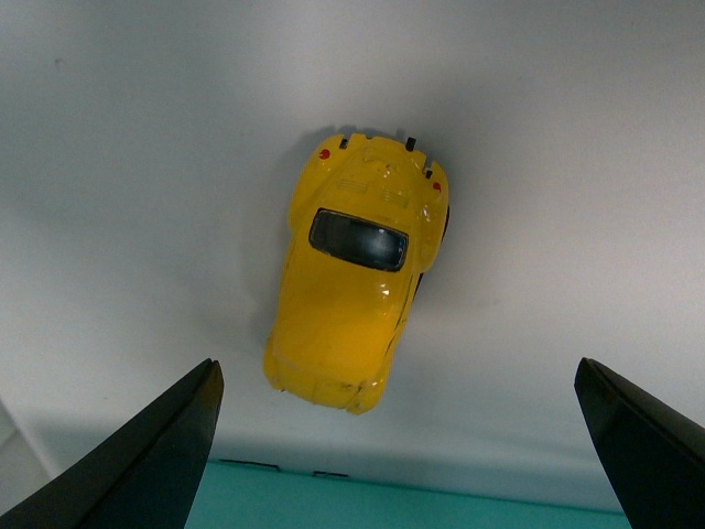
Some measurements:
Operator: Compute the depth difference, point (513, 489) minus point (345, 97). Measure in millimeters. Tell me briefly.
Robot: It's 76 millimetres deeper.
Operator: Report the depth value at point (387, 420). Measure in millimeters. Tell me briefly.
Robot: Looks like 188 millimetres.
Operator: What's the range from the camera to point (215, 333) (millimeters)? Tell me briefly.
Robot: It's 178 millimetres away.
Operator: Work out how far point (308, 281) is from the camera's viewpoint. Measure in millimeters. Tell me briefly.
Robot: Point (308, 281) sits about 118 millimetres away.
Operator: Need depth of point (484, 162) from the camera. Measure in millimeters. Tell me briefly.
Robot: 126 millimetres.
